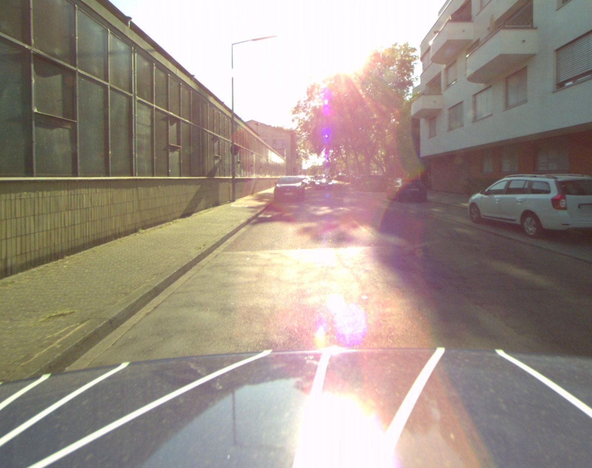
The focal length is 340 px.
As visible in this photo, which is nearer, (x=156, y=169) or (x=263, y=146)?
(x=156, y=169)

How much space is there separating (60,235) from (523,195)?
9.81m

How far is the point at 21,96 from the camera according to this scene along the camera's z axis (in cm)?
508

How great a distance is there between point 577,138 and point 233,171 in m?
15.3

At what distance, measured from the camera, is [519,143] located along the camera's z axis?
15654 mm

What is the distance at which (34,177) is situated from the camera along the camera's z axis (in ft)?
17.9

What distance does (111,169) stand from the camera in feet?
24.6

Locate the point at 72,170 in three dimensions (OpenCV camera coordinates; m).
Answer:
(-3.90, -1.16, 6.23)

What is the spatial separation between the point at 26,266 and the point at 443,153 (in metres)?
27.8

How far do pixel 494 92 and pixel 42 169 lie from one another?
17.7 metres

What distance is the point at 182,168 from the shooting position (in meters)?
11.4

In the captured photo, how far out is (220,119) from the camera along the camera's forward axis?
15.6m

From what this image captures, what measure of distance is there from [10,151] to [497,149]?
20.7m

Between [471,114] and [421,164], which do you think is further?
[421,164]

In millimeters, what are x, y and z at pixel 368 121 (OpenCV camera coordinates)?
(9538, -14517, 41113)

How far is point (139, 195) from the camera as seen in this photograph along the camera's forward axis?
332 inches

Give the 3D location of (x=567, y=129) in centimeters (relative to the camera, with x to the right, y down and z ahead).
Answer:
(1087, -410, 1193)

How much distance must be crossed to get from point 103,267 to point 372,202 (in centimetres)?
1346

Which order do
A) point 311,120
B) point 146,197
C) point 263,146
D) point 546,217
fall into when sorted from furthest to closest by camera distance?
point 311,120 > point 263,146 > point 146,197 > point 546,217

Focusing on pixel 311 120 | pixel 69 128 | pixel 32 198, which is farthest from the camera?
pixel 311 120

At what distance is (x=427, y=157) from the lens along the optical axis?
3152cm

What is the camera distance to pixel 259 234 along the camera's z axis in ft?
32.4

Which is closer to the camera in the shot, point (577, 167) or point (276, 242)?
point (276, 242)
